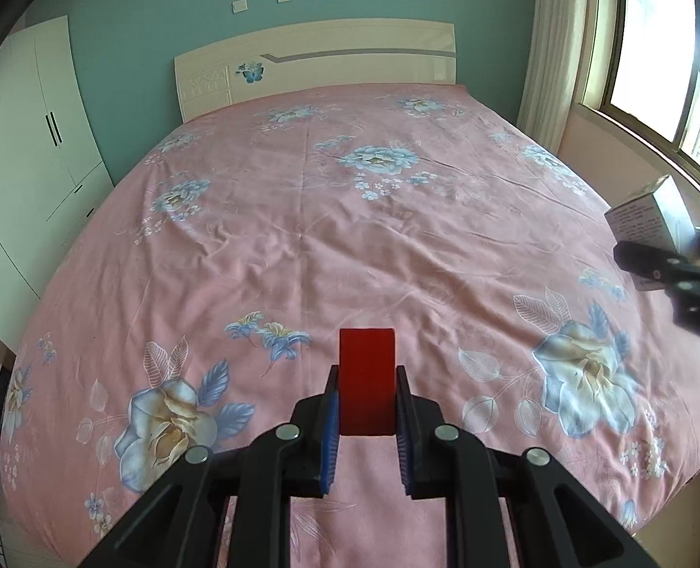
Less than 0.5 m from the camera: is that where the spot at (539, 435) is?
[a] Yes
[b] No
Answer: [a] Yes
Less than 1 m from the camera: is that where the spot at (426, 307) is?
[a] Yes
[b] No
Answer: [a] Yes
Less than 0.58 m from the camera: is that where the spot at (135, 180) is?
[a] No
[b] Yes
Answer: [a] No
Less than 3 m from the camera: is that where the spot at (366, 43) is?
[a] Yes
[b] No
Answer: [a] Yes
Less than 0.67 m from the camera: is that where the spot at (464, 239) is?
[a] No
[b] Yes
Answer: [b] Yes
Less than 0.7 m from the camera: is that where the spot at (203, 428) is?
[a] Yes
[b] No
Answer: [a] Yes
